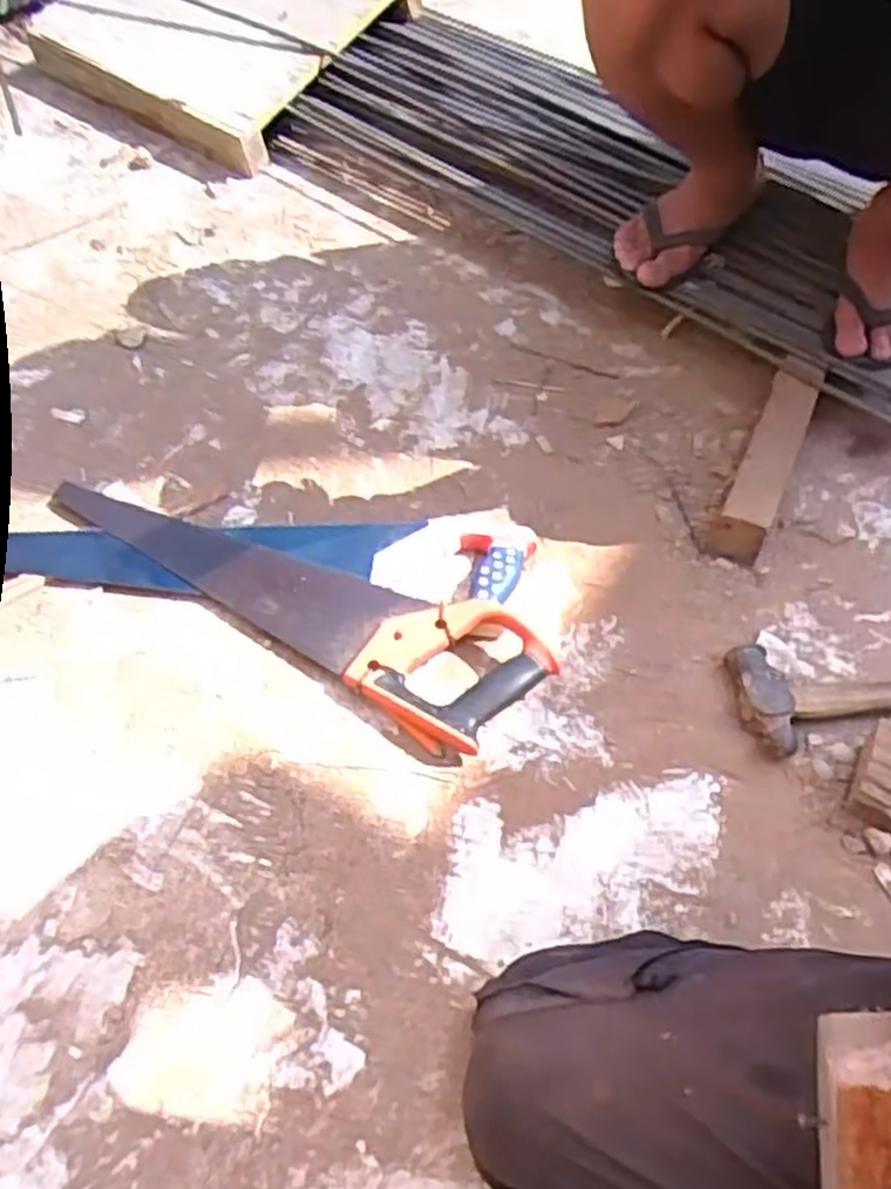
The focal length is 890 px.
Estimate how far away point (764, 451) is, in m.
0.914
